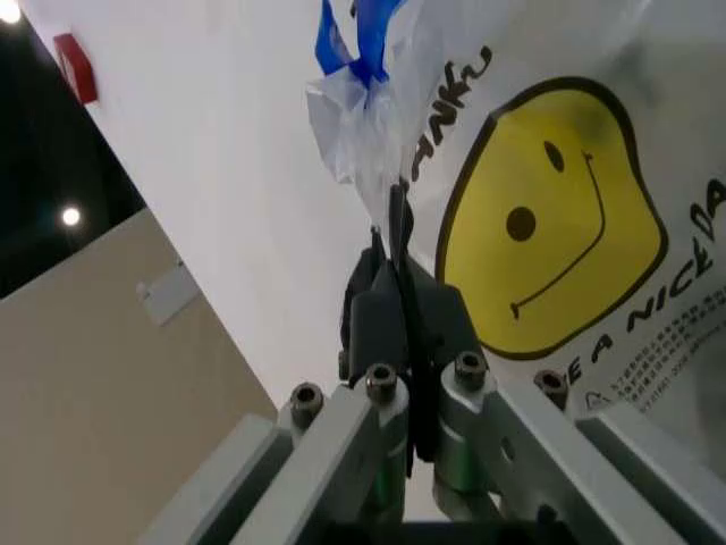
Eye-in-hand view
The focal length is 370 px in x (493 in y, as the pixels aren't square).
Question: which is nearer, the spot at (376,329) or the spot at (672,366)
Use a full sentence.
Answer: Of the spot at (672,366) and the spot at (376,329), the one nearer the lens is the spot at (376,329).

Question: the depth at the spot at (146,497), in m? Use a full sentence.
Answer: The distance between the lens and the spot at (146,497) is 1.73 meters.

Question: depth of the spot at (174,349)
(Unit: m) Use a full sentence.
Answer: The spot at (174,349) sits 2.04 meters from the camera.

